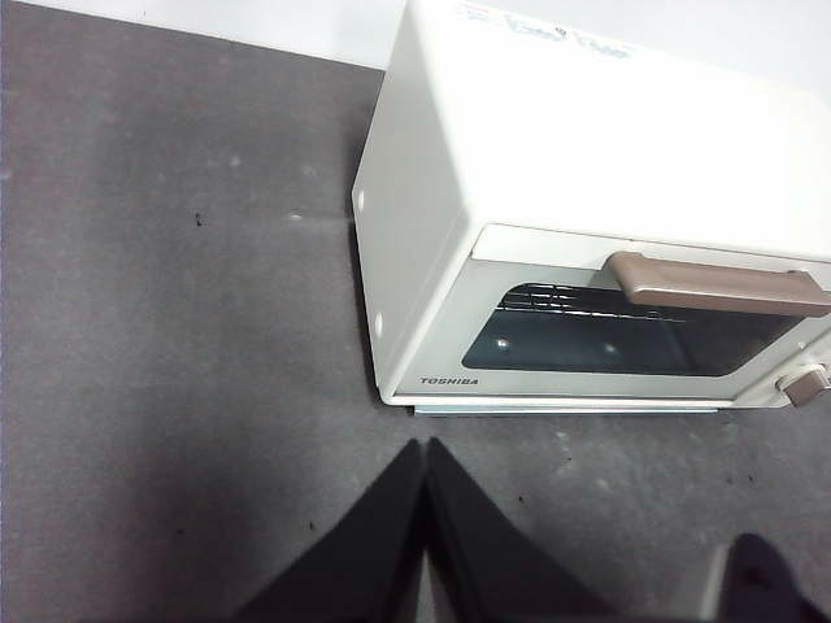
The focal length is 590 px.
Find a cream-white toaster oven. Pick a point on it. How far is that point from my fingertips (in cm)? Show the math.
Where the fingertips would meet: at (430, 453), depth ≈ 12.3 cm
Cream-white toaster oven: at (592, 214), depth ≈ 28.6 cm
Forward = object depth − fingertip depth = 28.6 − 12.3 = 16.3 cm
Right of the fingertips ≈ 8.0 cm
Down from the fingertips ≈ -7.7 cm
Total distance = √(forward² + right² + down²) = √(16.3² + 8.0² + (-7.7)²) = 19.7 cm
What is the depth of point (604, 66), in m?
0.40
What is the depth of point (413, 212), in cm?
34.3
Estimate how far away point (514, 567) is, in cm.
7.3
